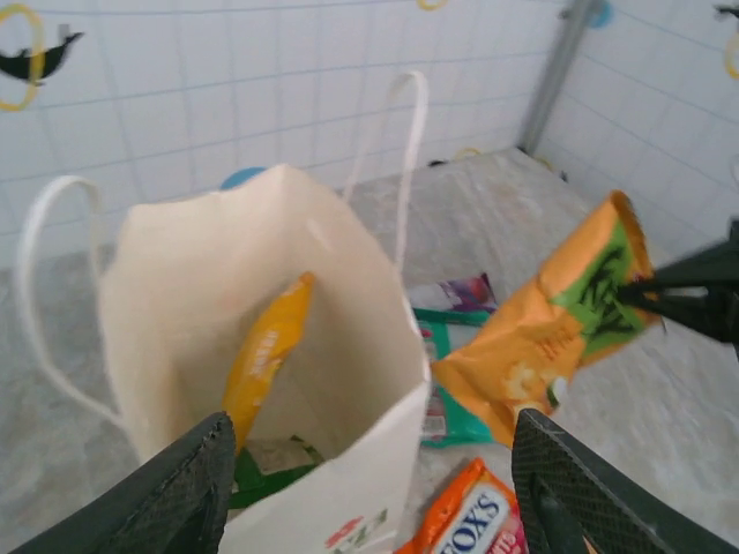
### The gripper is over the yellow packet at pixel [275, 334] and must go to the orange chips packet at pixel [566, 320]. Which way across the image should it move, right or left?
Right

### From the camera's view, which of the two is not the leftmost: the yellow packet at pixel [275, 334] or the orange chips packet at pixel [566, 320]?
The orange chips packet

